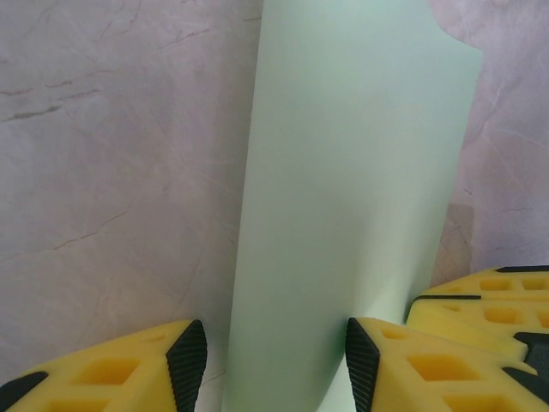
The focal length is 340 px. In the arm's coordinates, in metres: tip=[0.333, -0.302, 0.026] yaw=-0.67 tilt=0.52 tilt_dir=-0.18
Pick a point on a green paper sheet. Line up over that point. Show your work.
Green paper sheet: at (364, 87)
Spot straight below the gripper: (261, 322)
Offset right in the image ≈ 0.032 m
Offset up in the image ≈ 0.066 m
Image right, in the arm's axes = (cos(yaw), sin(yaw)) = (cos(-0.67), sin(-0.67)) = (0.784, -0.621)
Image up, in the arm's axes = (-sin(yaw), cos(yaw)) = (0.621, 0.784)
Move = offset right × image right + offset up × image up = 0.032 × (0.784, -0.621) + 0.066 × (0.621, 0.784) = (0.066, 0.032) m
Goal = tip + move = (0.333, -0.302) + (0.066, 0.032) = (0.399, -0.270) m
Distance to move = √(0.066² + 0.032²) = 0.073 m
Lined up already (within 0.02 m)? 0.073 ≥ 0.02, so no
